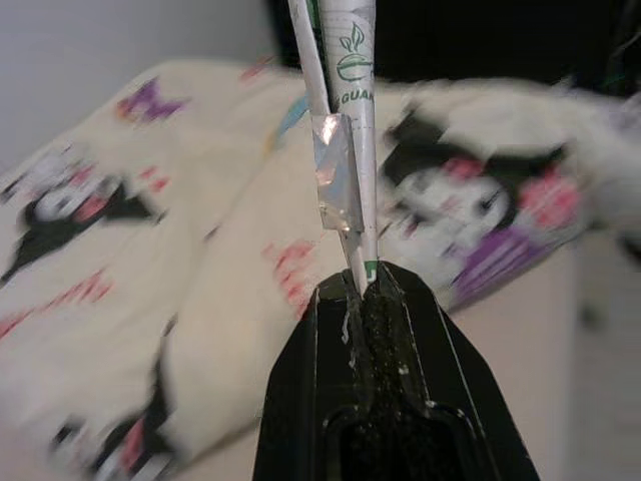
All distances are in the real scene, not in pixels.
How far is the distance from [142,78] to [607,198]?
0.89 metres

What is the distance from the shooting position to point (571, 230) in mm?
491

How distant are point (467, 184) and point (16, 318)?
0.56m

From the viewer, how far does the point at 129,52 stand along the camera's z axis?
2.786ft

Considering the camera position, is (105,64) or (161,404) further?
(105,64)

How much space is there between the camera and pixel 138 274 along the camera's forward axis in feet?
1.70

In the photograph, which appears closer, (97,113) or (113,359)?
(113,359)

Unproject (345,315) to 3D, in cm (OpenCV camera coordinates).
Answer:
(0.4, 1.4, 7.8)

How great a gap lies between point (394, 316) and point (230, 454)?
0.40 m

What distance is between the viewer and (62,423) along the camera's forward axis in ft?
1.39

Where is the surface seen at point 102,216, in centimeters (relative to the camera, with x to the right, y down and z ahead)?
(-32.5, -3.9, 59.1)

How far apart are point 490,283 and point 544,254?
0.298ft

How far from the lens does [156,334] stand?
0.45 m

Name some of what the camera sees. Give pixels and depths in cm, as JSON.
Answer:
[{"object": "thin white paper wrapper", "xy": [346, 150], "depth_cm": 9.7}]

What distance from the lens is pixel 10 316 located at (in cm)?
49.3

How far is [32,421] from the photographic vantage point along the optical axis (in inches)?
17.46

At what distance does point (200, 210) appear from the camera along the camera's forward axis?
0.58 meters

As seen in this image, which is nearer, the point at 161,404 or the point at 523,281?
the point at 161,404
